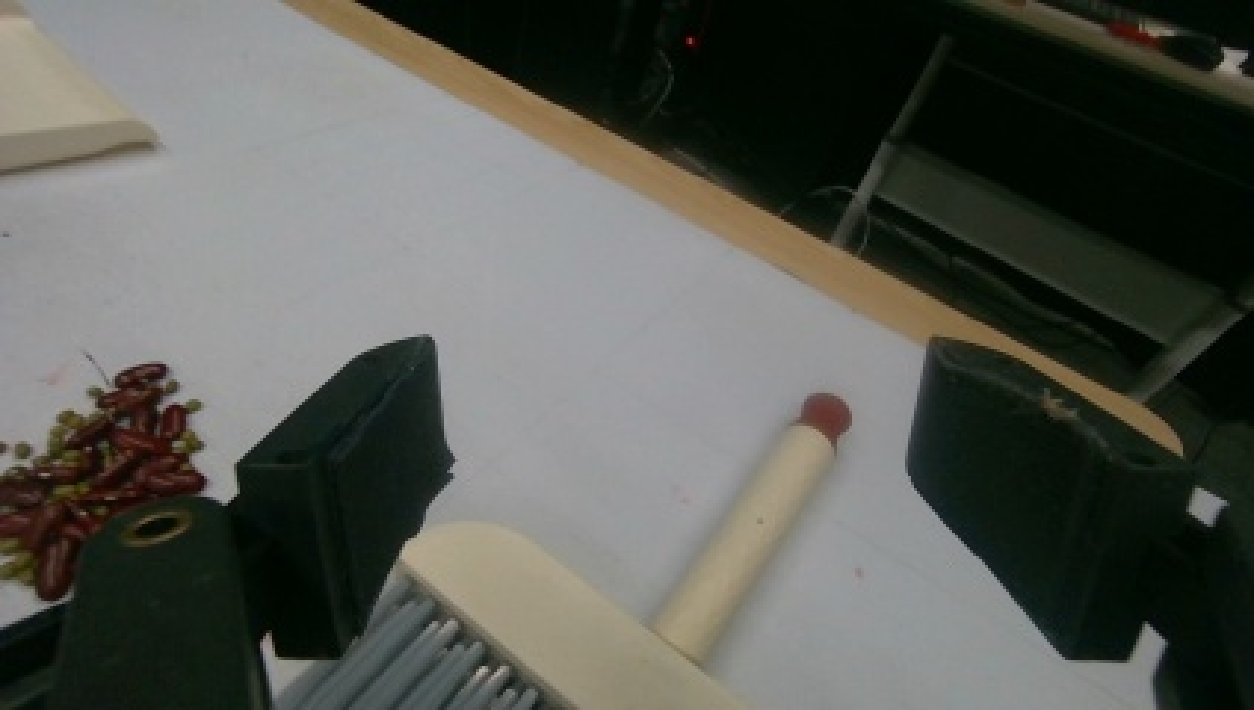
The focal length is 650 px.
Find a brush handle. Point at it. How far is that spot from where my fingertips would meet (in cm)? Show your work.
Where the fingertips would meet: at (676, 392), depth ≈ 11.2 cm
Brush handle: at (708, 599), depth ≈ 20.6 cm
Ahead = object depth - fingertip depth = 20.6 - 11.2 = 9.4 cm
Right of the fingertips ≈ 1.8 cm
Down from the fingertips ≈ 7.2 cm
Total distance = sqrt(ahead^2 + right^2 + down^2) = sqrt(9.4^2 + 1.8^2 + 7.2^2) = 12.0 cm
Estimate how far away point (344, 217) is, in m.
0.332
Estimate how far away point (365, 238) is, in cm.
32.2
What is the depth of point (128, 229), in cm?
29.0
